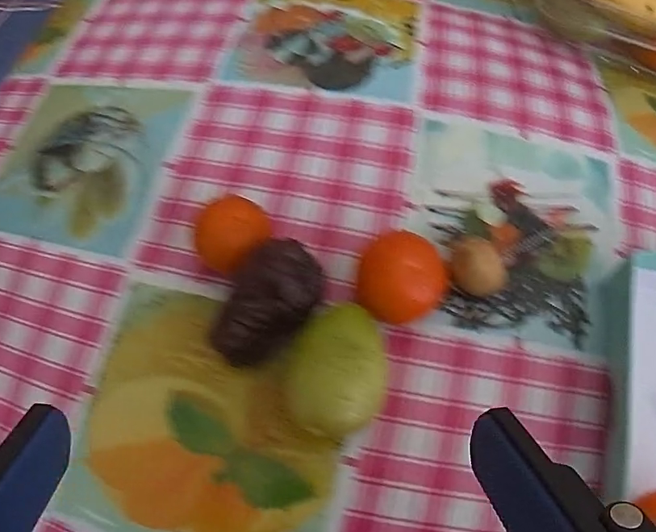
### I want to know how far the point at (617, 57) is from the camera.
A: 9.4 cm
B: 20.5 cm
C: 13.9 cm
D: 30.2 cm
D

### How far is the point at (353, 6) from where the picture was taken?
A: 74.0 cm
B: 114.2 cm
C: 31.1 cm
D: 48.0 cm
C

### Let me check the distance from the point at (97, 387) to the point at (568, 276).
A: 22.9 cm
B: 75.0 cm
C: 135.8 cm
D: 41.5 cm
A

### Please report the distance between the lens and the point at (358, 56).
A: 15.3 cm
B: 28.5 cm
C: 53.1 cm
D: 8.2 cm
B

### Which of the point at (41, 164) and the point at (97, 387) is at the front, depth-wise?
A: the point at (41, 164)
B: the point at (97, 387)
B

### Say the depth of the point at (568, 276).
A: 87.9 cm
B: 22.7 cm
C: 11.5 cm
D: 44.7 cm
B

